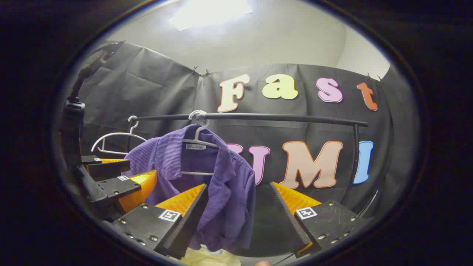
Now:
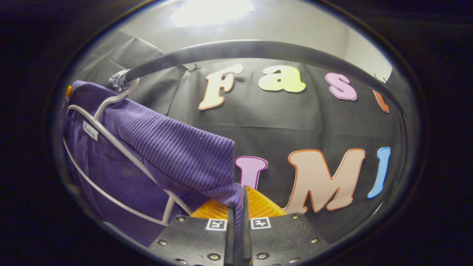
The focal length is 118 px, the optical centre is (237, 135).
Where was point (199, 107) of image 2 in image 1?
[218, 110]
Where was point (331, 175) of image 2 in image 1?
[313, 159]
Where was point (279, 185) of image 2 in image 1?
[278, 164]
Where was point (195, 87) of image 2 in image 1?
[210, 91]
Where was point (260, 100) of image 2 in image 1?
[264, 105]
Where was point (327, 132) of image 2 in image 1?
[311, 128]
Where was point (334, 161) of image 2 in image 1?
[316, 149]
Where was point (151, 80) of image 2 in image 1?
[174, 89]
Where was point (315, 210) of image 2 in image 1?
[305, 185]
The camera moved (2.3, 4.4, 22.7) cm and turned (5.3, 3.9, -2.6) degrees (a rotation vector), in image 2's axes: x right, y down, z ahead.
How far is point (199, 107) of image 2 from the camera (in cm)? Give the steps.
Same point in image 1: (218, 110)
Lens distortion: too large to triangulate
Depth ≈ 62.7 cm
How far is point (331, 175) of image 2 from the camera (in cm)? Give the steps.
Same point in image 1: (313, 159)
Lens distortion: too large to triangulate
Depth ≈ 30.0 cm
